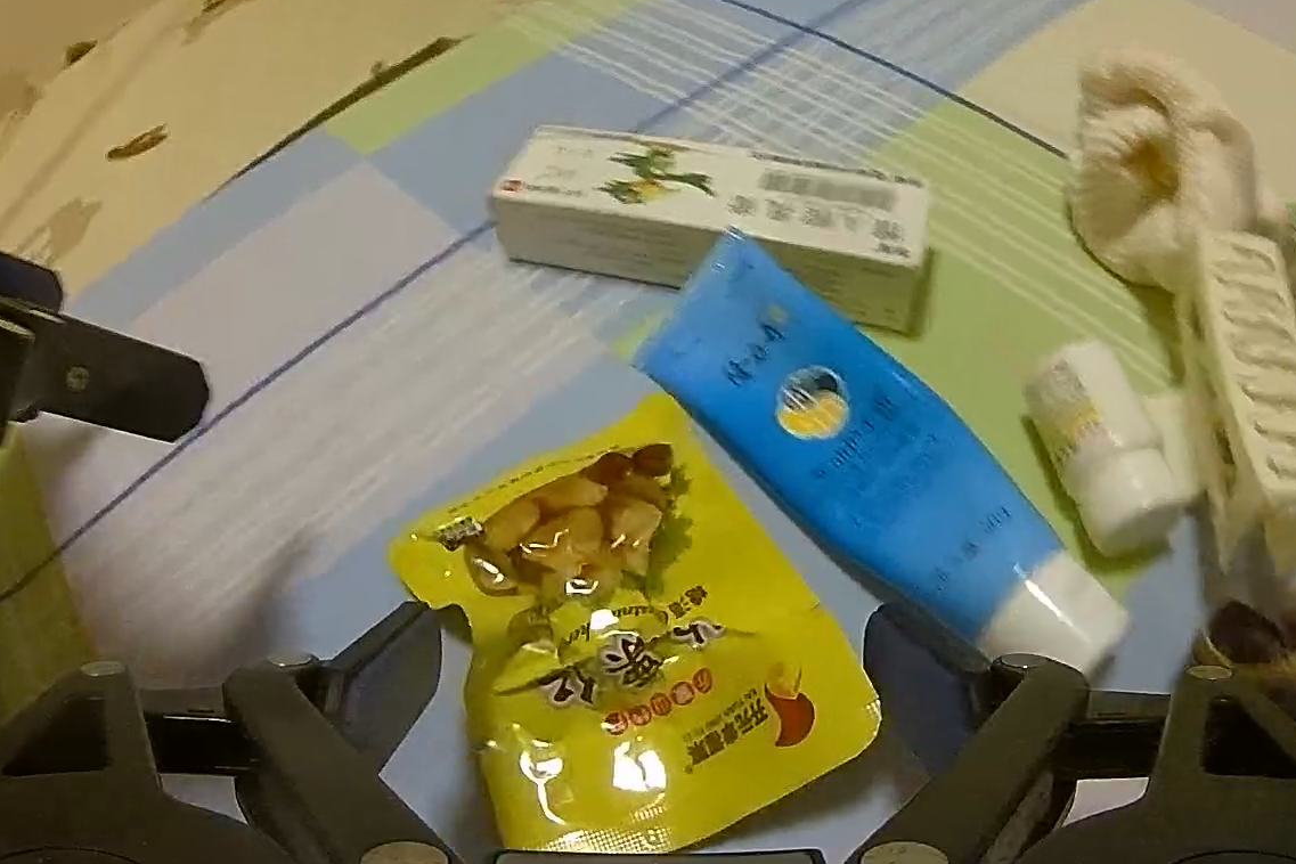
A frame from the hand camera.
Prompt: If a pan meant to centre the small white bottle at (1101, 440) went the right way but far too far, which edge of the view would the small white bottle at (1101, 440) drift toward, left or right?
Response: Left.

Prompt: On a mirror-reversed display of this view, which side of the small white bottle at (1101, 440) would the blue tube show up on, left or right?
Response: Right.

